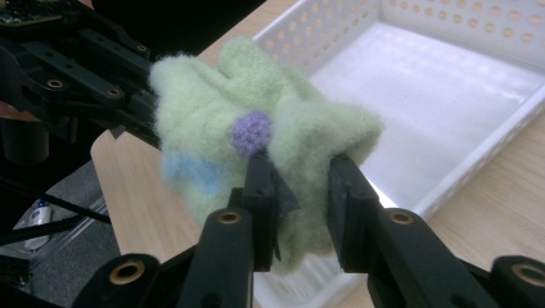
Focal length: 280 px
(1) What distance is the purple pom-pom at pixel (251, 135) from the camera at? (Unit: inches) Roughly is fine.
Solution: Approximately 4 in
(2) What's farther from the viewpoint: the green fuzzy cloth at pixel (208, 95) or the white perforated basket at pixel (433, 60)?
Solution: The white perforated basket
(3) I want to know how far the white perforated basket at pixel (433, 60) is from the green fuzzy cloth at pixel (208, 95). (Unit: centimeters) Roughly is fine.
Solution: Approximately 26 cm
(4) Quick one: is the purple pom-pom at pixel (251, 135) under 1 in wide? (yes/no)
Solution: Yes
